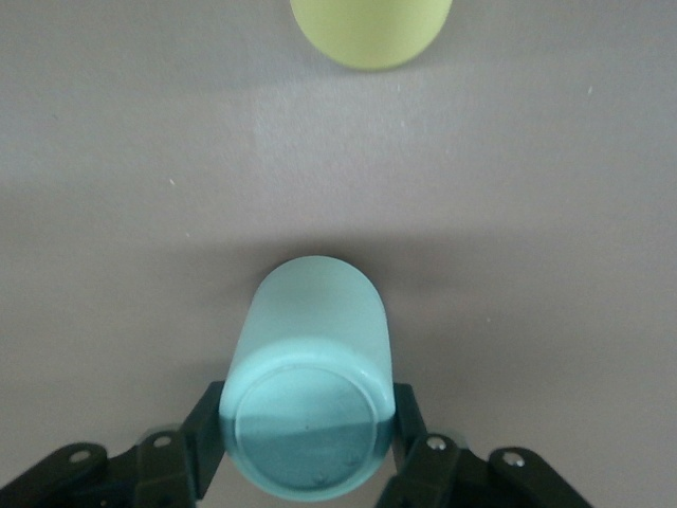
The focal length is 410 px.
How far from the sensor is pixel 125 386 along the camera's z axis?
0.707 ft

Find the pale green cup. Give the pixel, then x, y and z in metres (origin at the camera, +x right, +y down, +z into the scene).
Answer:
(309, 370), at (-0.010, 0.035, 0.124)

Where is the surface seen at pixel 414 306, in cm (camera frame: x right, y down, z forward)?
(3.7, 2.6, 20.7)

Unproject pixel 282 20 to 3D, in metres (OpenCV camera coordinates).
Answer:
(-0.027, -0.108, 0.186)

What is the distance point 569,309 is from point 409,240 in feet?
0.29

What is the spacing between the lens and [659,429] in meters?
0.22

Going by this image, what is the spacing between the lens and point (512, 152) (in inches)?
7.66

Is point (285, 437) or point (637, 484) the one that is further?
point (637, 484)

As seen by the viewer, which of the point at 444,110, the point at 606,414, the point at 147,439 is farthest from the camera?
the point at 606,414

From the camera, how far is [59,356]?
213mm

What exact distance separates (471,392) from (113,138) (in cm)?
22.0

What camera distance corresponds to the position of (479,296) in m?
0.21

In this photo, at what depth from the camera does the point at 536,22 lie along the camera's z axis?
0.609 ft

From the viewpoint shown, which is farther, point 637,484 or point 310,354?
point 637,484

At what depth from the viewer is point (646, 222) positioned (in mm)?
199

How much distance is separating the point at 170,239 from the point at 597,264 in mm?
213

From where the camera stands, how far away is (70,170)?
198mm

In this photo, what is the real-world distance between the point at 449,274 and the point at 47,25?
0.22 metres
